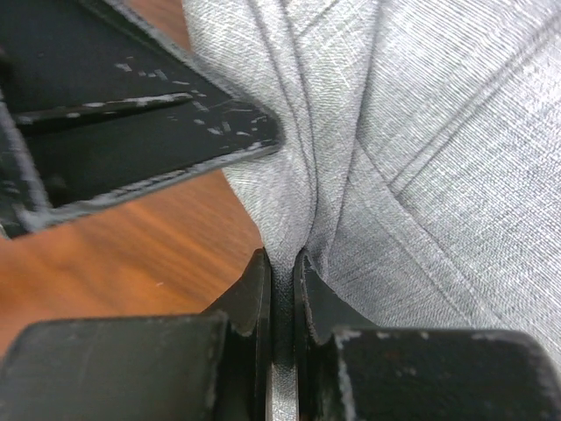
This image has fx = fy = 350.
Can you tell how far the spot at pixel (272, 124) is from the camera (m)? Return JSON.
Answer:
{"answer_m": 0.120}
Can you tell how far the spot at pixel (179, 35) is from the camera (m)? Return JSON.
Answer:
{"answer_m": 0.162}
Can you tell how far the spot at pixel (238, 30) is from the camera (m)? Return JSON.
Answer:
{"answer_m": 0.117}
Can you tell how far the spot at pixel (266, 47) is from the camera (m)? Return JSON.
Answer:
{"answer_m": 0.121}
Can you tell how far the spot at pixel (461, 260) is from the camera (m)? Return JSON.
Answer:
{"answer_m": 0.127}
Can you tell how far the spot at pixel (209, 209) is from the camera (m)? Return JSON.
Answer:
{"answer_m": 0.175}
